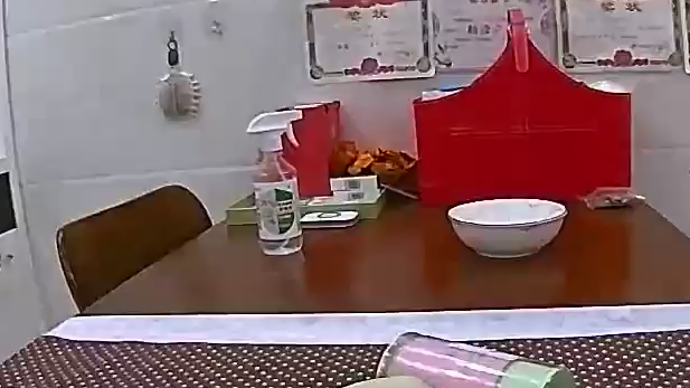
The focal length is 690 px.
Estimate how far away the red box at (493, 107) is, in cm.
132.3
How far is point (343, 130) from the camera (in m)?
1.508
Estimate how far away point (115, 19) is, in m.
1.467
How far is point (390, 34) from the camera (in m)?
1.446
